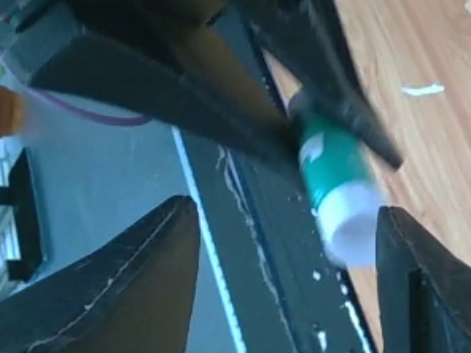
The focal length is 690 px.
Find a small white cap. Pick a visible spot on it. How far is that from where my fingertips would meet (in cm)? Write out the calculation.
Where the fingertips would meet: at (283, 217), depth ≈ 14.9 cm
Small white cap: at (349, 209), depth ≈ 18.1 cm
Forward = object depth − fingertip depth = 18.1 − 14.9 = 3.2 cm
Right of the fingertips ≈ 1.6 cm
Down from the fingertips ≈ 0.2 cm
Straight-line distance = √(forward² + right² + down²) = √(3.2² + 1.6² + 0.2²) = 3.6 cm
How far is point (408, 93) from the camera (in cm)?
42.5
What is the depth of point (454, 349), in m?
0.070
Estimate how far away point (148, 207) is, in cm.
64.9
